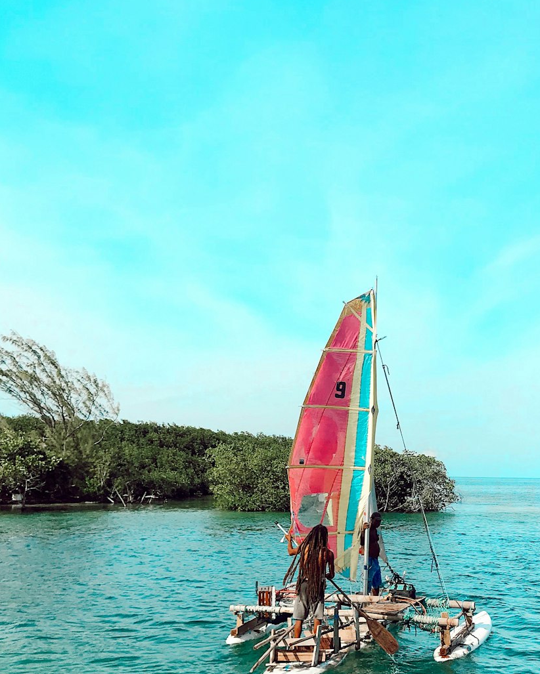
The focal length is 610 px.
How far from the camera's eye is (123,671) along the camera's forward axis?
1497 centimetres

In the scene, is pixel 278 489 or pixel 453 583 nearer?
pixel 453 583

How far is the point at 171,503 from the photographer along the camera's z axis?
67.0 m

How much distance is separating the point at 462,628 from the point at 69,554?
22669 millimetres

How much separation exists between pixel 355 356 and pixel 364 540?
537 centimetres

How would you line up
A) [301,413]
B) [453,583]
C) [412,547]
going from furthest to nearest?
1. [412,547]
2. [453,583]
3. [301,413]

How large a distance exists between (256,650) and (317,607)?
3430 mm

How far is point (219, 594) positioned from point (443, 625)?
10783mm

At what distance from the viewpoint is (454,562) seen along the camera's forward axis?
31809mm

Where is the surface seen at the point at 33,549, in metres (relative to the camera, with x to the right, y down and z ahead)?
(-13.06, 11.78, 33.63)

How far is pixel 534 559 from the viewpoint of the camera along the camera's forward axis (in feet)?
109

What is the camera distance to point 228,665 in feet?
50.0

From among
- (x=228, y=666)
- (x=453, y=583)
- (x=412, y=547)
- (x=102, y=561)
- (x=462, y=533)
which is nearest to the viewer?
(x=228, y=666)

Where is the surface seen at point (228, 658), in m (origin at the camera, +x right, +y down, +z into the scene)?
(-1.07, 8.40, 15.81)

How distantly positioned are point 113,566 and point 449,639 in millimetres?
18755

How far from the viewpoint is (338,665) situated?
14.5m

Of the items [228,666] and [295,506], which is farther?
[295,506]

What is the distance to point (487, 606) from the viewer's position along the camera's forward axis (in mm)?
21540

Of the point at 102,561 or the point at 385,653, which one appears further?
the point at 102,561

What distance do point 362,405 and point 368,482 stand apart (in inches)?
86.5

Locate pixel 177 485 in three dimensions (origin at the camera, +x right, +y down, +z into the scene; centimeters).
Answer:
(-1102, 1778, 7230)

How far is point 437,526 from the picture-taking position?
4968 cm

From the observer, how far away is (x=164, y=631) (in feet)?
60.4
